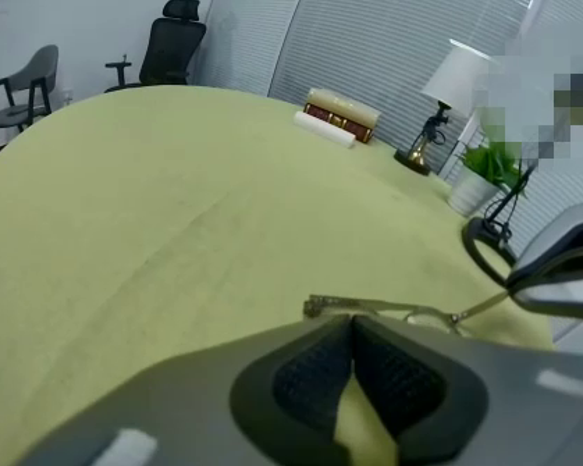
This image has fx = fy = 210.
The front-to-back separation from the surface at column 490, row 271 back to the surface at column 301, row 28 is 61.9 cm.
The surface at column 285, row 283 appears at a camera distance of 16.2 cm.
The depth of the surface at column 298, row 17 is 81.4 cm.
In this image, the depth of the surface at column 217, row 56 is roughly 135.6 cm.
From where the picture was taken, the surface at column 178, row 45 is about 126.3 cm away.
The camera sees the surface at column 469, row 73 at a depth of 31.5 cm.
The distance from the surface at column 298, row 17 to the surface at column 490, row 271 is 140.1 cm.
